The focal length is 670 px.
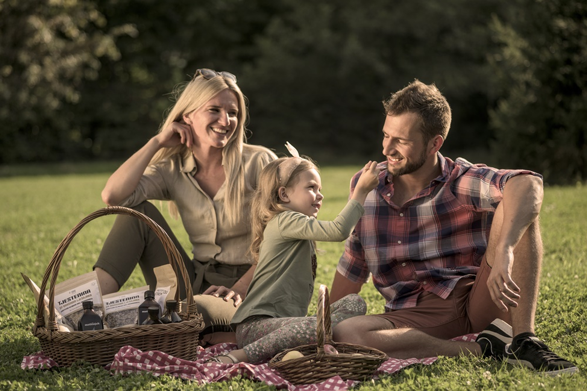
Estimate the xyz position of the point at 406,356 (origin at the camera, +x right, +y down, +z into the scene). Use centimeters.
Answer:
(63, 90, 378)

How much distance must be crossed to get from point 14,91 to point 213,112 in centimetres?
1864

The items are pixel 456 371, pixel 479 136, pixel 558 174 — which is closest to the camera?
pixel 456 371

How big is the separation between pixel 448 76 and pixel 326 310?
71.4 ft

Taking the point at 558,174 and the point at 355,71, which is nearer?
the point at 558,174

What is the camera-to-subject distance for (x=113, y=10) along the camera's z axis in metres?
26.2

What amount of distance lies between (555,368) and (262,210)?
1.82 metres

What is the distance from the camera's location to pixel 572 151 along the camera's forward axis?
486 inches

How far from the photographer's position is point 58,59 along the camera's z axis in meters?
22.2

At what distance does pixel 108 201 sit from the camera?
455 cm

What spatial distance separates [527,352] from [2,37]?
20.9 m

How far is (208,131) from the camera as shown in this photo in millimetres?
4613

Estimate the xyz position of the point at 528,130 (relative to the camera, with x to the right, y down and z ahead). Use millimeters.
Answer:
(4494, -1242, 12922)

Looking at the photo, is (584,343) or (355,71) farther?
(355,71)

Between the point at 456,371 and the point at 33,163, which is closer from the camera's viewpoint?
the point at 456,371

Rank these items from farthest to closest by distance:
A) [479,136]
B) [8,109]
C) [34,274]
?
[479,136], [8,109], [34,274]

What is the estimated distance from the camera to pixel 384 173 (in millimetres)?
4230

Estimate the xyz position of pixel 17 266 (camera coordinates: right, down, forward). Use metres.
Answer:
(-2.72, 0.70, 6.66)

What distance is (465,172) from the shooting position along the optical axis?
404 cm

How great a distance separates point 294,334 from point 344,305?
19.4 inches

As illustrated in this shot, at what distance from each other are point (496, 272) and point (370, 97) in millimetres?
23341

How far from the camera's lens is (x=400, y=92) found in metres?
4.13

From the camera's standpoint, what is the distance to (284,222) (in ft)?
12.6
